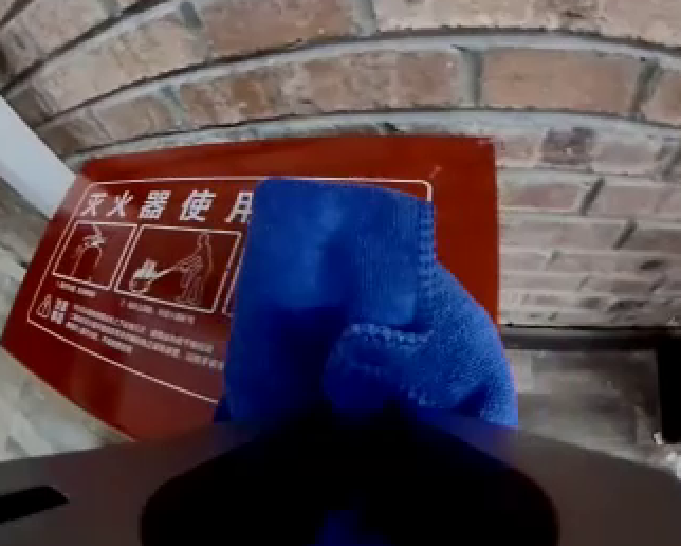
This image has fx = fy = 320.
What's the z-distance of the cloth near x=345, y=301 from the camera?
0.11 m

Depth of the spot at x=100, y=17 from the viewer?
0.17 m

